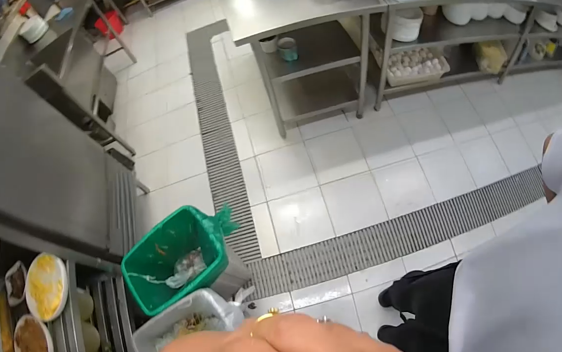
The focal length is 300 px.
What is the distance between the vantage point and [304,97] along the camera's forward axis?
5.934ft

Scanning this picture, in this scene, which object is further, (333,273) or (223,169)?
(223,169)

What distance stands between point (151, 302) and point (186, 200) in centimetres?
79.8

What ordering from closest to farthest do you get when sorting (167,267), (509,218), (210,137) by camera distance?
(167,267) → (509,218) → (210,137)

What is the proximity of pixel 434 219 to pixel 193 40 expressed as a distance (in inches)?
88.67

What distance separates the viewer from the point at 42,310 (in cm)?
67.9

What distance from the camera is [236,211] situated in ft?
5.552

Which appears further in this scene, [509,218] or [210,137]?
[210,137]

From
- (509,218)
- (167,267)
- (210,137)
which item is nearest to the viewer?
(167,267)

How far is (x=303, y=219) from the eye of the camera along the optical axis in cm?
162.1

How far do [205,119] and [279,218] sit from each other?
87.3 cm

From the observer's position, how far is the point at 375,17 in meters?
1.389

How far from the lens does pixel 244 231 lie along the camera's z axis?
1634 millimetres

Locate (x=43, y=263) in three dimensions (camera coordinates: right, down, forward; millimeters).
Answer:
(-797, 277, 758)

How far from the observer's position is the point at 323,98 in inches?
70.99

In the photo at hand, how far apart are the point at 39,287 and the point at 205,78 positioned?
5.933ft

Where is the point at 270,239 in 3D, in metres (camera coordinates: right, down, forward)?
(-0.056, 0.334, 1.576)

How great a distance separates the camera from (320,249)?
1.519 m

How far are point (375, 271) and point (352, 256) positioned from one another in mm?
146

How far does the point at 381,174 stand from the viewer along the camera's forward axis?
1.615 m

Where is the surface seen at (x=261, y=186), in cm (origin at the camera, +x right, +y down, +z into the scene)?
(-11.1, 5.9, 172.7)

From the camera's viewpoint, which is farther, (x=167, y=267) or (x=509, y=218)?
(x=509, y=218)

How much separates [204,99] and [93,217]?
3.951 ft
